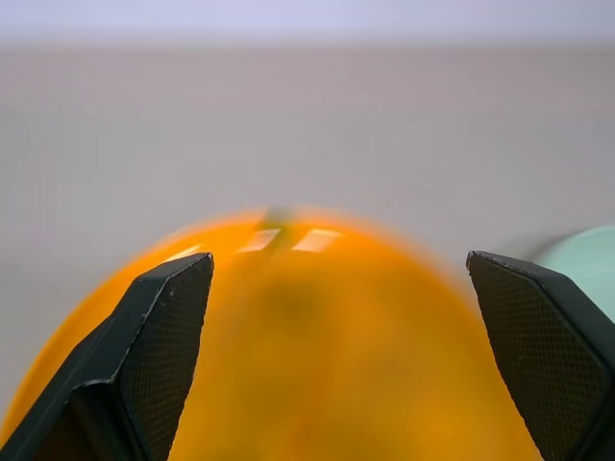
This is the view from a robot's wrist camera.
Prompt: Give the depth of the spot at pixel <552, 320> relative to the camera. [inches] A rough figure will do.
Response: About 3 in

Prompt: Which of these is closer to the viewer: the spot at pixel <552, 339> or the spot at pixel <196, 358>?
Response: The spot at pixel <552, 339>

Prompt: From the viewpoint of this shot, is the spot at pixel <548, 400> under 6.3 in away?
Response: Yes

